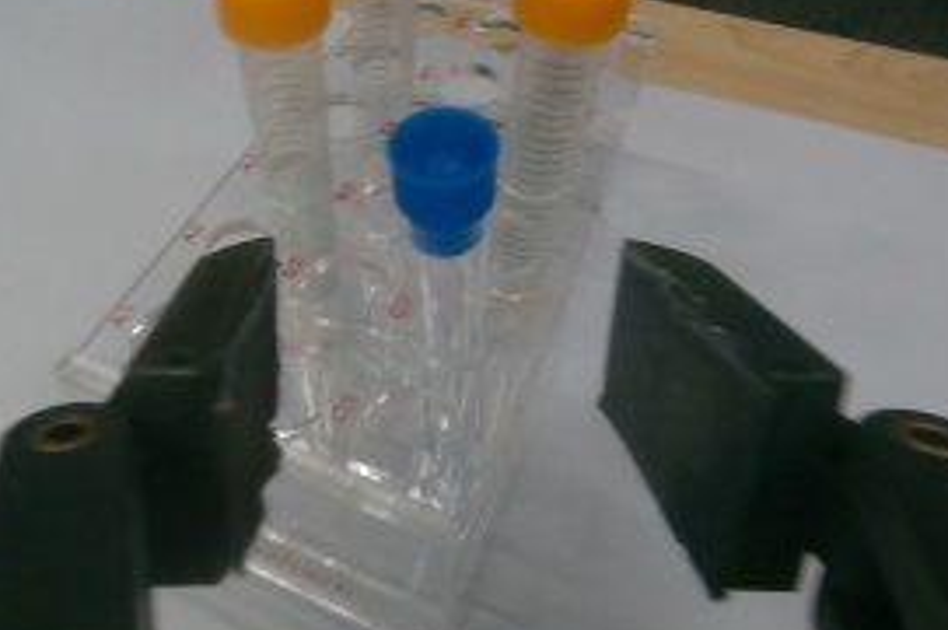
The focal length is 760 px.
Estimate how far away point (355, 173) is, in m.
0.177
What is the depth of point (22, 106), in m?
0.307
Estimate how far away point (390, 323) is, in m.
0.148
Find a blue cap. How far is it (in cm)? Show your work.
Location: (446, 141)
Edge pixels: (444, 110), (444, 253)
Size in the image = 253 - 110 = 143 px
Actual size ≈ 2.2 cm
Distance from the camera = focal length × actual size / size in the image = 760 × 2.2 / 143 = 11.7 cm
